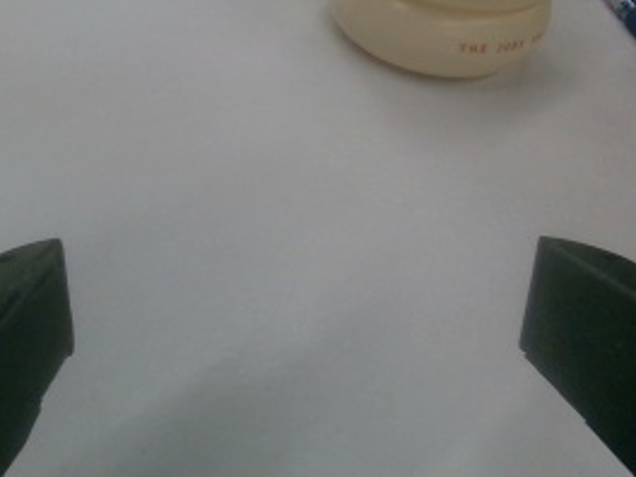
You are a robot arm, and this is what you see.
### In this photo, does the pot at x=444, y=3 lie less than 10 inches from the point the shot was taken from?
Yes.

### camera to the surface at x=201, y=319 distance pls
(in inches)
6.0 inches.

### Is the surface at x=451, y=446 less than 4 inches away from where the picture was taken?
No.

### I need to know: is the surface at x=420, y=112 nearer the camera than the surface at x=225, y=357 is?
No.

### Could you tell me how far apart the surface at x=225, y=357 and the pot at x=444, y=3 really are, in inches?
6.4 inches.

### What's the depth to the surface at x=321, y=169, in inches?
7.8 inches.

### The surface at x=8, y=95 is how far from the camera, in inches?
7.6 inches.

